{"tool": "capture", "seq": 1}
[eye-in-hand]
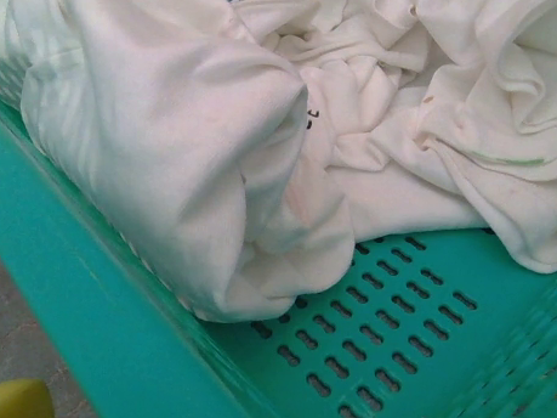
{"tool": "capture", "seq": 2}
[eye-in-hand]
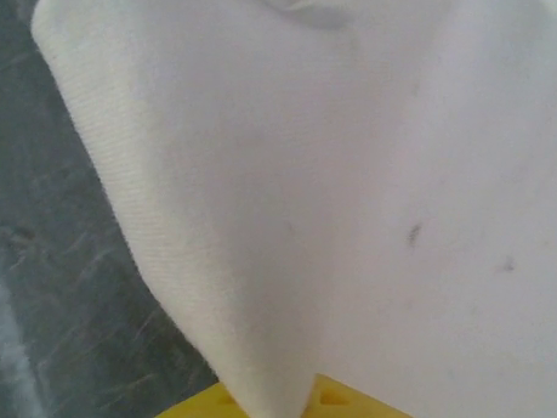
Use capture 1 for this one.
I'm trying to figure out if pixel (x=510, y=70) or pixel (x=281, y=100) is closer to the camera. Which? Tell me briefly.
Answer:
Pixel (x=281, y=100), it seems.
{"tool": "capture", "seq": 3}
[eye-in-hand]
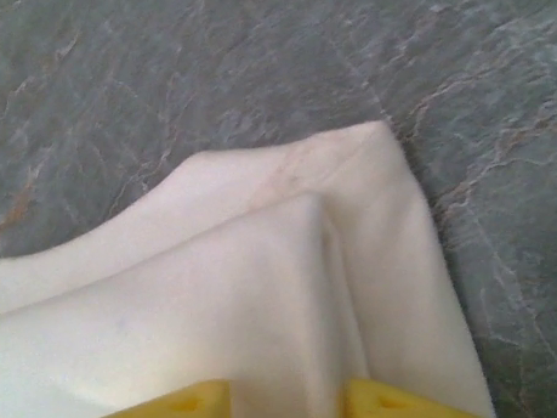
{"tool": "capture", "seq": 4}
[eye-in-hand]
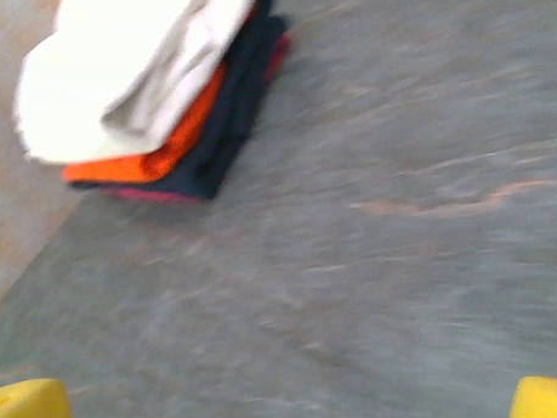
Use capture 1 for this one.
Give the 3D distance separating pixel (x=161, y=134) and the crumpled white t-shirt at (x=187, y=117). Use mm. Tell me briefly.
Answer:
Somewhere around 8 mm.
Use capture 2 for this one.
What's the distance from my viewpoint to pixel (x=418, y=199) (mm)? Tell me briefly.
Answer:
Maybe 142 mm.
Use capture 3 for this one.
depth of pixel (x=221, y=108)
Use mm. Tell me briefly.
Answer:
Roughly 139 mm from the viewpoint.
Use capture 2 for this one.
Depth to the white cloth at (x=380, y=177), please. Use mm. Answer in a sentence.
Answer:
It's 140 mm away.
